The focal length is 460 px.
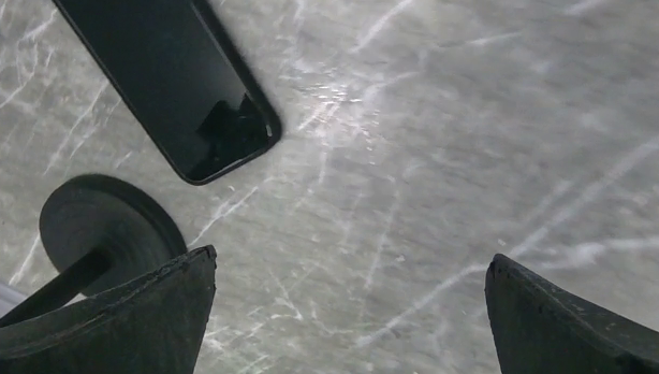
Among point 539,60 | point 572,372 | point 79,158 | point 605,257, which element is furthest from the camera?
point 79,158

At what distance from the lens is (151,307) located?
10.8cm

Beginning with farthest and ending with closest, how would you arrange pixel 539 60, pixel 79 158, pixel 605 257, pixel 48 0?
pixel 79 158 > pixel 48 0 > pixel 605 257 > pixel 539 60

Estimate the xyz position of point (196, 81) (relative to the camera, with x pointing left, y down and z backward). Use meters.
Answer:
(0.072, -0.058, -0.264)

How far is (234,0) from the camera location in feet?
0.816

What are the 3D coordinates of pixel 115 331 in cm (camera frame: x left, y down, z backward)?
(4.2, 2.8, -9.3)

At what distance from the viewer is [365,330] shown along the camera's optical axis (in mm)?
320

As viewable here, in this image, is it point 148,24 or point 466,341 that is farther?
point 466,341

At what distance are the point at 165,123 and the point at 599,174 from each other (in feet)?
0.794

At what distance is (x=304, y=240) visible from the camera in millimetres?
301

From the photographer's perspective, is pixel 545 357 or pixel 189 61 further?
pixel 189 61

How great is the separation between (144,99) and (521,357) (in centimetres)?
24.5

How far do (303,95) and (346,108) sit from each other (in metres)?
0.025

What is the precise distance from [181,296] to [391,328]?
8.51 inches

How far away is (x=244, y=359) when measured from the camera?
0.368 metres

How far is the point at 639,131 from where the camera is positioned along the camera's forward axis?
0.709 feet

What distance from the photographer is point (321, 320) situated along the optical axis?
32.7 cm

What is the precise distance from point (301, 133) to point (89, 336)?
0.639ft

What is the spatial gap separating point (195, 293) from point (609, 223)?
0.217 metres

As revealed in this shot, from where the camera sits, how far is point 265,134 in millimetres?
269

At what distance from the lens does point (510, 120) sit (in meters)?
0.232

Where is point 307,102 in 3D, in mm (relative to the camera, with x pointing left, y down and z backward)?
(12, -46, -260)
